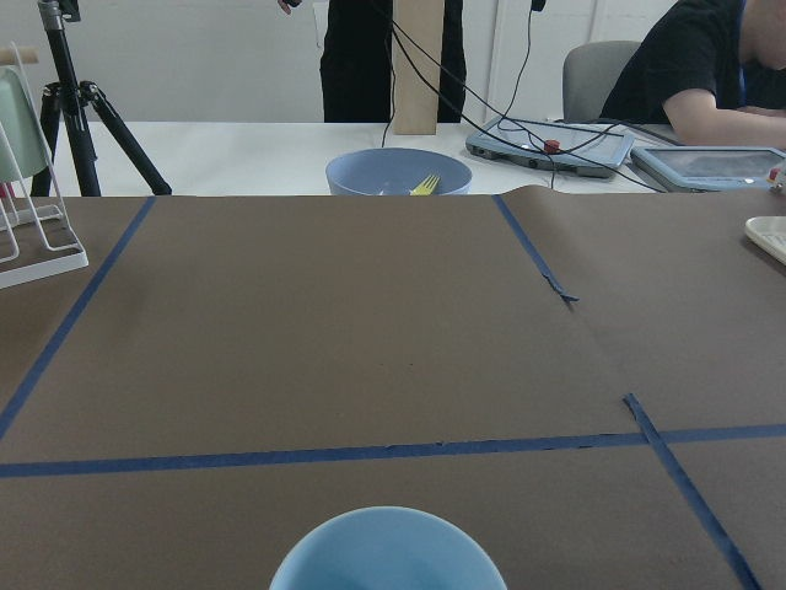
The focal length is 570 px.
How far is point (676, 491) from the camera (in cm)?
32.2
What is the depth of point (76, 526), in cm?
29.1
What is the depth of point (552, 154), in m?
1.049
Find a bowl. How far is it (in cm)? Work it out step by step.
Pixel: (383, 171)
Endpoints: (326, 171), (470, 171)
Size in the image = 470 - 326 = 144 px
Physical size ≈ 19.7 cm
Distance from the camera = focal length × physical size / size in the image = 570 × 19.7 / 144 = 78.0 cm
